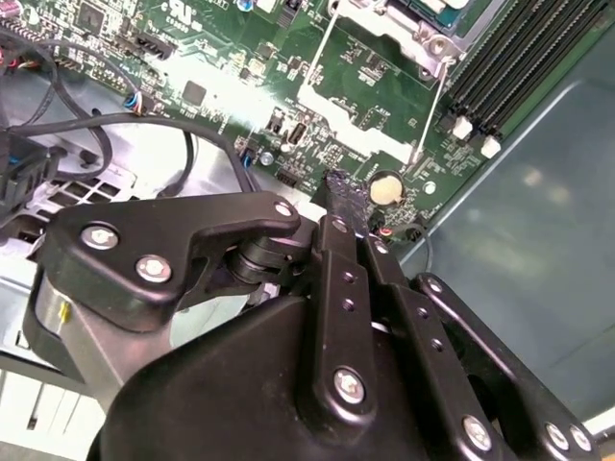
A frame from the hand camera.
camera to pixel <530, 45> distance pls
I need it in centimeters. Roughly 18.8 centimeters.
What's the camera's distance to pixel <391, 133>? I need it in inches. The camera is 8.5 inches from pixel <391, 133>.
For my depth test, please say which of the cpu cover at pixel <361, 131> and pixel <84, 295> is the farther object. The cpu cover at pixel <361, 131> is farther.
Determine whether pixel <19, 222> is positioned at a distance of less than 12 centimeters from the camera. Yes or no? No.
